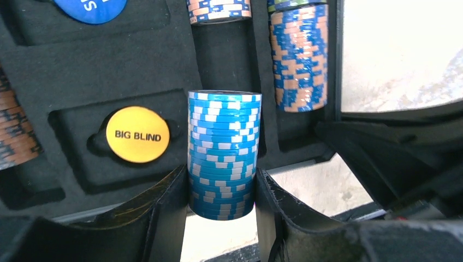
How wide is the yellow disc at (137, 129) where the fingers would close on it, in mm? ~48 millimeters
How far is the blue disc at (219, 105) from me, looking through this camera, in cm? ~11.2 centimeters
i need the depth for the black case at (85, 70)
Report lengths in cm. ~14.8 centimeters
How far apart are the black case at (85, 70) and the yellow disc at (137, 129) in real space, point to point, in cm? ~5.5 centimeters
